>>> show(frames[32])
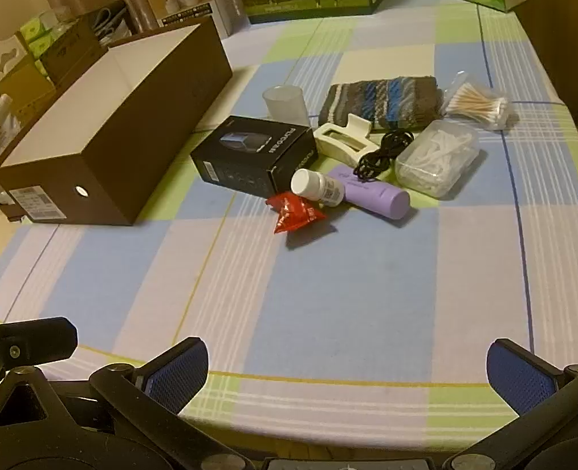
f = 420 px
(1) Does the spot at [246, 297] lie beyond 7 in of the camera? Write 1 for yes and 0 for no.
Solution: 1
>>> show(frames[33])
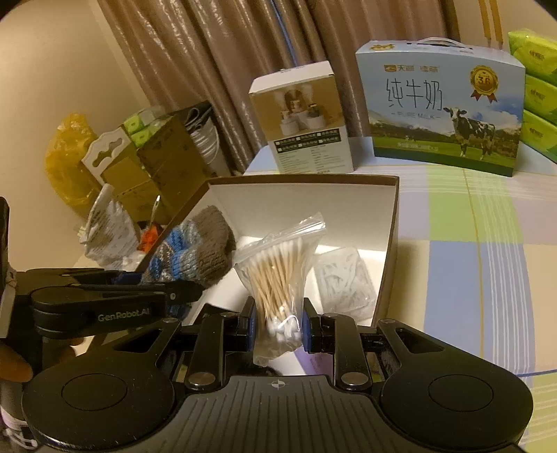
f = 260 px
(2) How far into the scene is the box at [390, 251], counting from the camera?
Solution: About 7.3 in.
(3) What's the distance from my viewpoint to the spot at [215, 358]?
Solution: Approximately 2.6 in.
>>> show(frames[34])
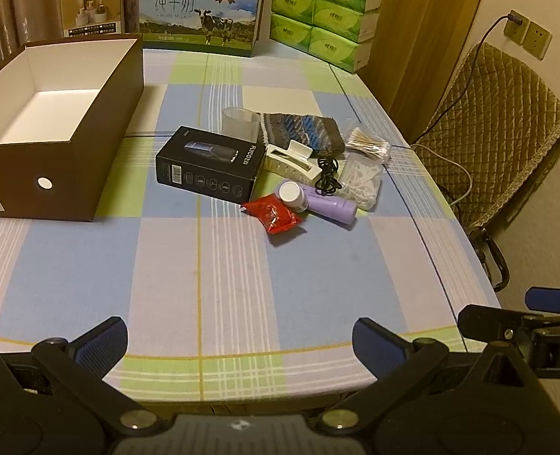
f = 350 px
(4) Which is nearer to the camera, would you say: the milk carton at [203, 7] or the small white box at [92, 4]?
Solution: Closer: the small white box
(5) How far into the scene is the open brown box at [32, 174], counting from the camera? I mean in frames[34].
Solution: Its depth is about 11.8 in.
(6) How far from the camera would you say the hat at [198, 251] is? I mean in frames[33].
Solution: About 7.6 in from the camera.
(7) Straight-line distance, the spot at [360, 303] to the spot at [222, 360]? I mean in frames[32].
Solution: Around 4.9 in, point to point.
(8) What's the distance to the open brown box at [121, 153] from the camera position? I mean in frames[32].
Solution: Maybe 18.8 in.
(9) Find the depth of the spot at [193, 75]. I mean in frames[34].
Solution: The depth is 25.4 in.
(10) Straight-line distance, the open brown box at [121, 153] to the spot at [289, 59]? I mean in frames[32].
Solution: ~13.5 in
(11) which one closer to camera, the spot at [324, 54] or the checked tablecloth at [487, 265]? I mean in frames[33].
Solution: It looks like the checked tablecloth at [487, 265] is nearer.
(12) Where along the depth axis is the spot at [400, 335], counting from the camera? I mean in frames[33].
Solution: I'd say 3.1 in.
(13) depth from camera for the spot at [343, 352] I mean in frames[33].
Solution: I'd say 2.7 in.
